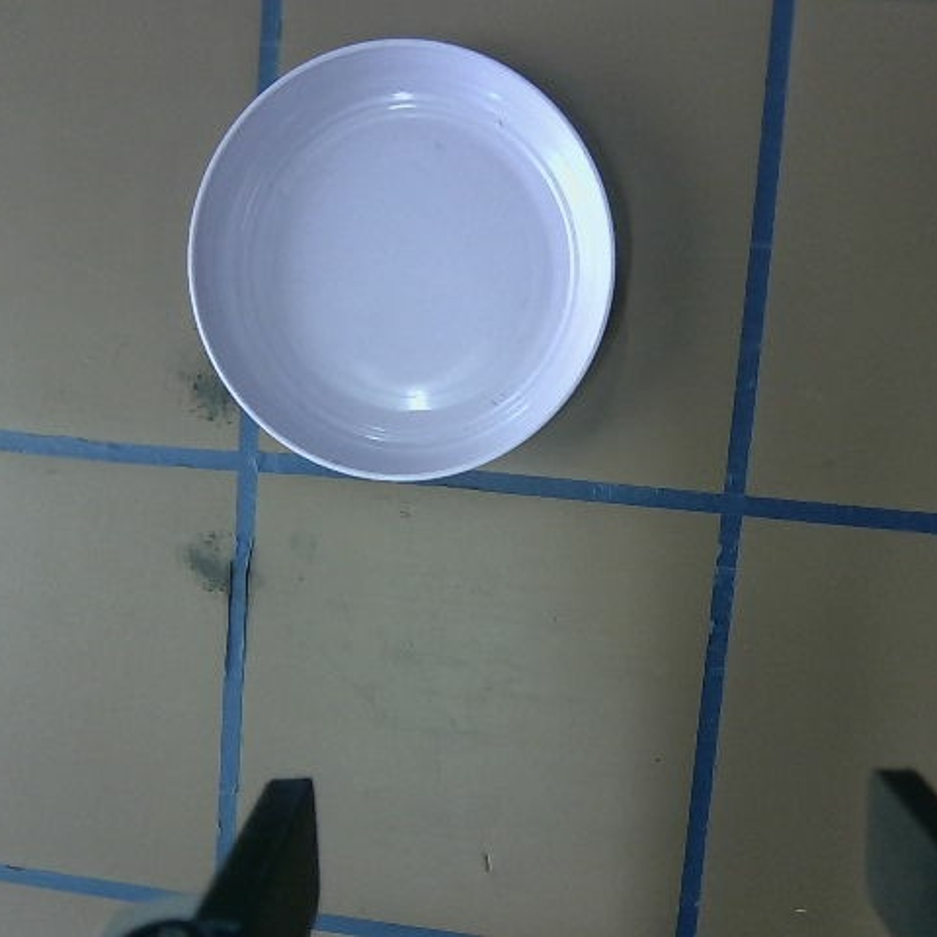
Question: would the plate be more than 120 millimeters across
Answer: Yes.

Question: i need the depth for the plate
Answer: 431 millimeters.

